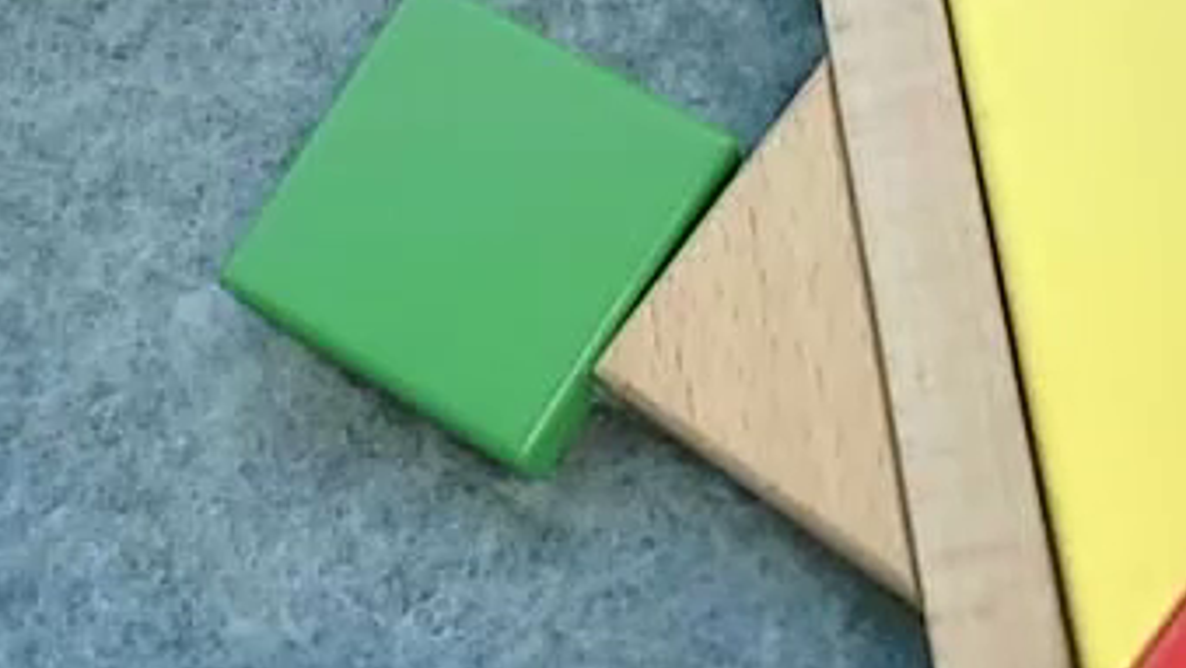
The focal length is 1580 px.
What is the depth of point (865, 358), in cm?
13.6
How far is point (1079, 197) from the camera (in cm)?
13.1
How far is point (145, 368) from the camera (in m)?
0.164
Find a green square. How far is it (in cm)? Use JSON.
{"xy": [491, 218], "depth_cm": 14.5}
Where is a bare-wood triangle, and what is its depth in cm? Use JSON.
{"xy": [788, 344], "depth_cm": 13.8}
